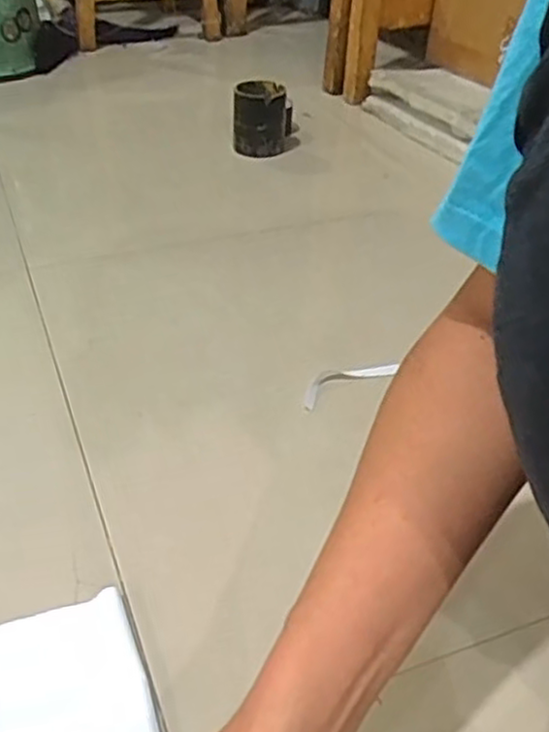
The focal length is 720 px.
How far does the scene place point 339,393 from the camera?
0.699m

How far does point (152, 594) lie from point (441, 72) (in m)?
1.153

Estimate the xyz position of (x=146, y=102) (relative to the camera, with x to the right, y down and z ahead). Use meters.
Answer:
(-0.251, -0.516, 1.406)

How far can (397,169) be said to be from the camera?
3.799 feet

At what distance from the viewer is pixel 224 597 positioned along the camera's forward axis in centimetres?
50.8

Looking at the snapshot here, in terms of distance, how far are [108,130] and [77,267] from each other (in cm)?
58.4

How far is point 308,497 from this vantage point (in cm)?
58.9

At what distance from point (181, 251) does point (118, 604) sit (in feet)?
1.654

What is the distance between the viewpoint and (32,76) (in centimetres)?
135.1

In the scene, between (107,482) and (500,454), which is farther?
(107,482)

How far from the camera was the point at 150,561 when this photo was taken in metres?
0.521

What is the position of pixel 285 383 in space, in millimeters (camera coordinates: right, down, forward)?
(10, 17, 703)

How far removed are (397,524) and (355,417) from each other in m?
0.315

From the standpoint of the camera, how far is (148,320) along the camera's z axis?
76.8cm

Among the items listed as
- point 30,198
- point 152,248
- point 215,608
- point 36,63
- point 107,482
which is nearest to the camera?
point 215,608

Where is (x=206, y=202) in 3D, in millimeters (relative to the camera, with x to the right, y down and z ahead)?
(-97, -230, 1015)

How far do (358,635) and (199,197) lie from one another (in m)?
0.801

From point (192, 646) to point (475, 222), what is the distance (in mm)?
321

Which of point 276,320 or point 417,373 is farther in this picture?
point 276,320

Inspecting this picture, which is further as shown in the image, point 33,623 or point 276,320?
point 276,320

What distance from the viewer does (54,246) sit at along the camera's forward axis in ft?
2.974

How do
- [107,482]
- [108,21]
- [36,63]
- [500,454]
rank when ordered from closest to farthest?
[500,454] < [107,482] < [36,63] < [108,21]

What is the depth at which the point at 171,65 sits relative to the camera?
1.505 meters
